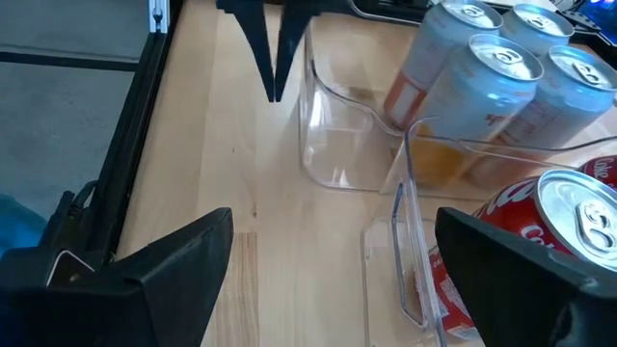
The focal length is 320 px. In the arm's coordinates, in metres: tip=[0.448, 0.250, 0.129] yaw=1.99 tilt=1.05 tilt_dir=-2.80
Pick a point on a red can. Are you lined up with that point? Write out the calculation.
Red can: at (555, 207)
Spot straight below the gripper: (301, 328)
Offset right in the picture ≈ 0.111 m
Offset up in the picture ≈ 0.028 m
Picture right, in the arm's axes = (cos(yaw), sin(yaw)) = (cos(1.99), sin(1.99)) = (-0.407, 0.913)
Picture up, in the arm's axes = (-sin(yaw), cos(yaw)) = (-0.913, -0.407)
Move = offset right × picture right + offset up × picture up = 0.111 × (-0.407, 0.913) + 0.028 × (-0.913, -0.407) = (-0.071, 0.090) m
Goal = tip + move = (0.448, 0.250) + (-0.071, 0.090) = (0.377, 0.340) m
Distance to move = √((-0.071)² + 0.090²) = 0.115 m
Lined up (within 0.02 m)? 0.115 ≥ 0.02, so no
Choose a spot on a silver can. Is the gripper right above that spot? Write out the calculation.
Silver can: at (483, 90)
Spot straight below the gripper: (301, 328)
Offset right in the picture ≈ 0.124 m
Offset up in the picture ≈ 0.144 m
Picture right, in the arm's axes = (cos(yaw), sin(yaw)) = (cos(1.99), sin(1.99)) = (-0.407, 0.913)
Picture up, in the arm's axes = (-sin(yaw), cos(yaw)) = (-0.913, -0.407)
Move = offset right × picture right + offset up × picture up = 0.124 × (-0.407, 0.913) + 0.144 × (-0.913, -0.407) = (-0.182, 0.055) m
Goal = tip + move = (0.448, 0.250) + (-0.182, 0.055) = (0.266, 0.305) m
Distance to move = √((-0.182)² + 0.055²) = 0.190 m
Lined up (within 0.02 m)? 0.190 ≥ 0.02, so no
